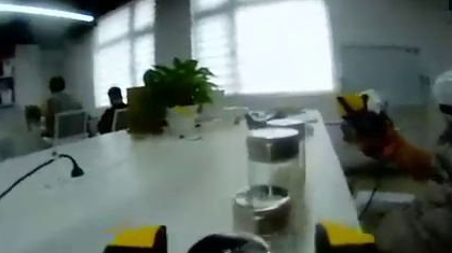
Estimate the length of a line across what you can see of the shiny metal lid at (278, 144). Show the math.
True size: about 5.1 cm
Edge pixels: (247, 144), (298, 144)
Size in the image = 298 - 247 = 51 px
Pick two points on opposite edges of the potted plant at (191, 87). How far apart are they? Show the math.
True size: about 29.7 cm
Edge pixels: (162, 104), (213, 76)
Size in the image = sqrt((213 - 162)^2 + (104 - 76)^2) = 58 px
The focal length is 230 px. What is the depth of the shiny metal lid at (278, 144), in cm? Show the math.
Distance from the camera = focal length * true size / size in the image = 230 * 5.1 / 51 = 23.0 cm
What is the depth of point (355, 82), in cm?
216.5
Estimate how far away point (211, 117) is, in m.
1.368
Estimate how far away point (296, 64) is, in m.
2.446
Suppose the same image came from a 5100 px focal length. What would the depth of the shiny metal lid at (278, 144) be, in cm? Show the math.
Distance from the camera = focal length * true size / size in the image = 5100 * 5.1 / 51 = 510.0 cm
